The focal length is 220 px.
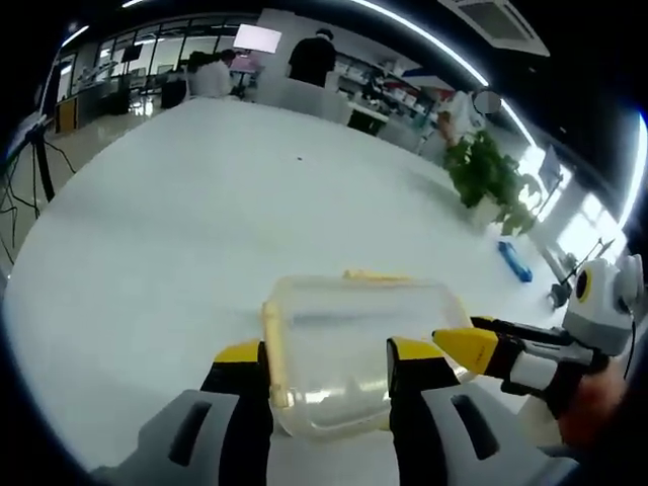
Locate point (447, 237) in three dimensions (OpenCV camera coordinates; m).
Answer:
(0.269, -0.010, 0.443)

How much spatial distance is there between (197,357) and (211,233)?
0.474 feet

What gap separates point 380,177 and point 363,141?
0.38 m

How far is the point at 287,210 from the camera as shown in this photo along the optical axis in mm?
306

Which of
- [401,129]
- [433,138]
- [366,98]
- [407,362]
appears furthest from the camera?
[366,98]

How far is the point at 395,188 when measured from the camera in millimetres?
528

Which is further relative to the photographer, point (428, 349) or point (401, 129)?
point (401, 129)

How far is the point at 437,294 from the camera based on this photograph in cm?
19.3

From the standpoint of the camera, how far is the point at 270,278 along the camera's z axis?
215 millimetres

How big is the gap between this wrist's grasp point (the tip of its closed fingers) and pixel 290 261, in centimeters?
12.7

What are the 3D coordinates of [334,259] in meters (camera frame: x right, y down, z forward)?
(0.005, 0.022, 0.268)

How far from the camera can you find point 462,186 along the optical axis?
594mm

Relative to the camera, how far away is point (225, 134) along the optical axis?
0.44m

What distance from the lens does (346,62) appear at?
3.27 metres

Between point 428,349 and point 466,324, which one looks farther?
point 466,324

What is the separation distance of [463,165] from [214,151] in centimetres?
69.6

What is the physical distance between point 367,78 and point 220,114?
14.600 feet

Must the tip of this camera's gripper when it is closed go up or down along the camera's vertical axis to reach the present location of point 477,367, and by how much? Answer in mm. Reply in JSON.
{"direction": "down", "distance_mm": 29}

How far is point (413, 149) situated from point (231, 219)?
261.3 centimetres

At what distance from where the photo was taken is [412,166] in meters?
0.82

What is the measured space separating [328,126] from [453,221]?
0.64m

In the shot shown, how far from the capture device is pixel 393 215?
1.359 feet

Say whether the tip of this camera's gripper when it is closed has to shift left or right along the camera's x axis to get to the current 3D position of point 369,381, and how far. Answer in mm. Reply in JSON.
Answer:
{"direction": "right", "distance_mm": 35}

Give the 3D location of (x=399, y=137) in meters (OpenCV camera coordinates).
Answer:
(0.847, -1.285, 2.315)

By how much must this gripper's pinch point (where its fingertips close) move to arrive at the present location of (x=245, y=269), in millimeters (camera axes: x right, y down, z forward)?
(-86, -21, 87)

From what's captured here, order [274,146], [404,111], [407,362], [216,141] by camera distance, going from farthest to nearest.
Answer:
[404,111] > [274,146] > [216,141] > [407,362]
